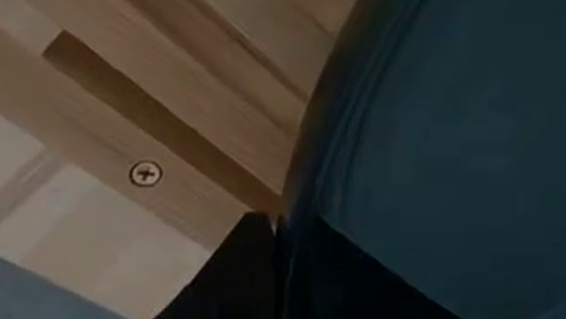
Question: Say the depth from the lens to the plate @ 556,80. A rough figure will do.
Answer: ~5 inches.

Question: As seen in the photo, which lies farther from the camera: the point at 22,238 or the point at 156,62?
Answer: The point at 22,238.

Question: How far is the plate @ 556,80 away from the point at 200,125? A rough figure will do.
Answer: ~3 inches.

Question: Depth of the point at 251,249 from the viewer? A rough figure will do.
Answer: ~3 inches.

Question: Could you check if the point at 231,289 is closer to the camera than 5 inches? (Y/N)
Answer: Y.

